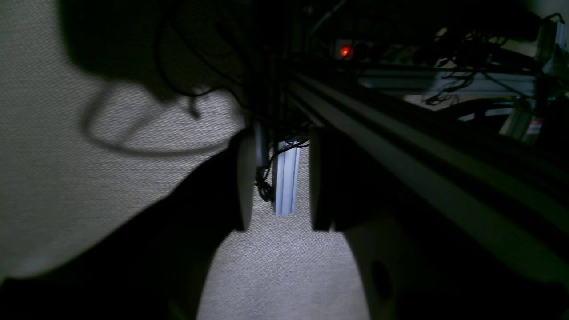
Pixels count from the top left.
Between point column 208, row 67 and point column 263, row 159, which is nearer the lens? point column 208, row 67
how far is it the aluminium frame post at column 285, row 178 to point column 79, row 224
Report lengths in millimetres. approx. 593 millimetres
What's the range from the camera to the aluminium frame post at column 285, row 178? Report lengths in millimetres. approx. 658 millimetres
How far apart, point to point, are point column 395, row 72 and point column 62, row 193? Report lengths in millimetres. approx. 906 millimetres
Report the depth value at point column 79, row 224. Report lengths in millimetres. approx. 670 millimetres
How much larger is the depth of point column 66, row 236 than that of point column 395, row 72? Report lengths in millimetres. approx. 89 millimetres
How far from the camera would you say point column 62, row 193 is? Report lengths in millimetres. approx. 624 millimetres
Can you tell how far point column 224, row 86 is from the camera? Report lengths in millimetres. approx. 584 millimetres
